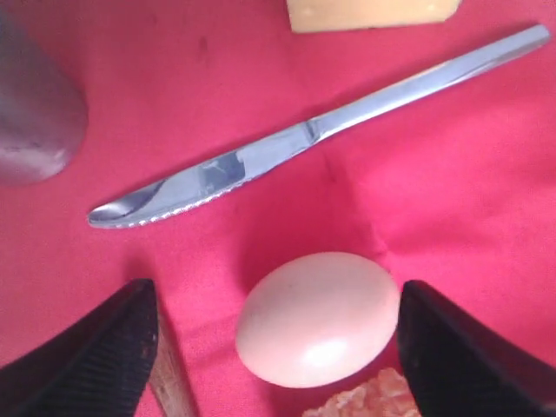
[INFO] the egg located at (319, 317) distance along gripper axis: 0.7 cm
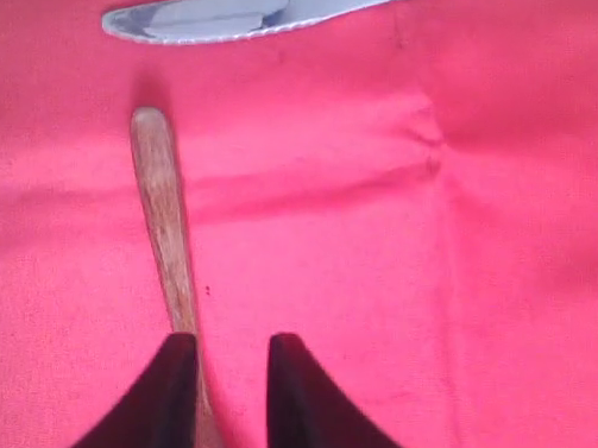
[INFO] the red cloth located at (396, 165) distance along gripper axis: 9.7 cm
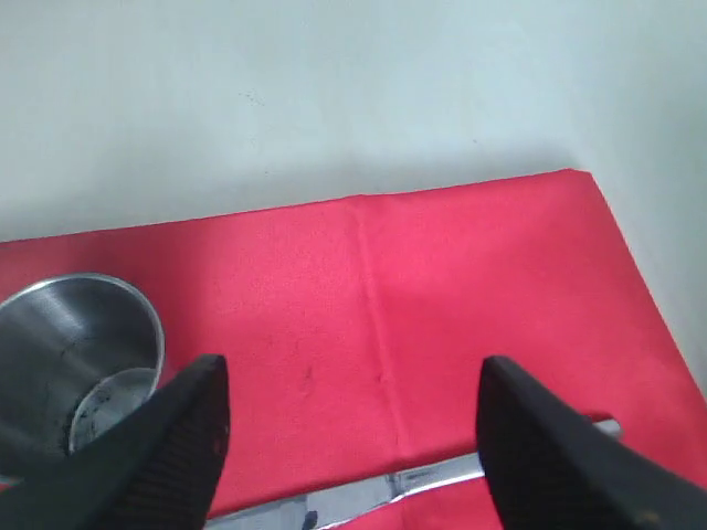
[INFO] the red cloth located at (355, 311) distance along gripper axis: 15.6 cm
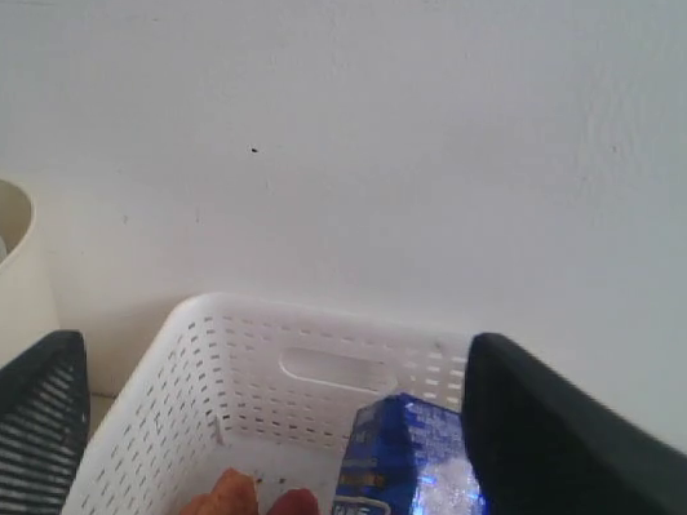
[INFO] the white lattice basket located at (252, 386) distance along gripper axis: 15.4 cm
